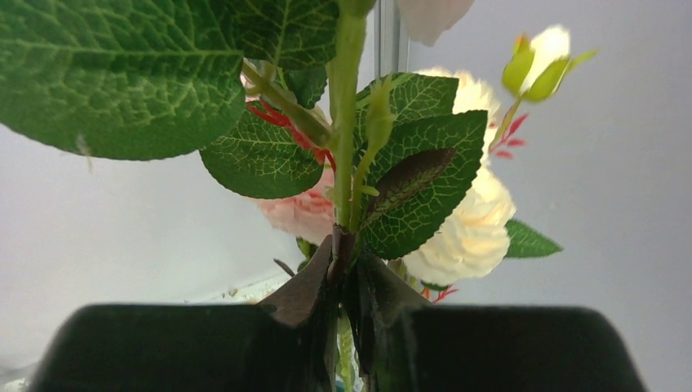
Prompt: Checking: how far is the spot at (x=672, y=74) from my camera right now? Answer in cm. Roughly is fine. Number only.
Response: 17

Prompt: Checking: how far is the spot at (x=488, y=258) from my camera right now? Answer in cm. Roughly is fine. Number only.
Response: 17

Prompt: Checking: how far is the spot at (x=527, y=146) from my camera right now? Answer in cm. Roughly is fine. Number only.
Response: 28

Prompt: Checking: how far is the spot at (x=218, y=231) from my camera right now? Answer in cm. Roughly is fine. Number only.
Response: 51

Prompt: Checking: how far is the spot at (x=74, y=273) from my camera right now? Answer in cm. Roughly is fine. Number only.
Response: 46

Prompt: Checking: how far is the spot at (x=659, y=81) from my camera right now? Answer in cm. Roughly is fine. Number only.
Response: 18

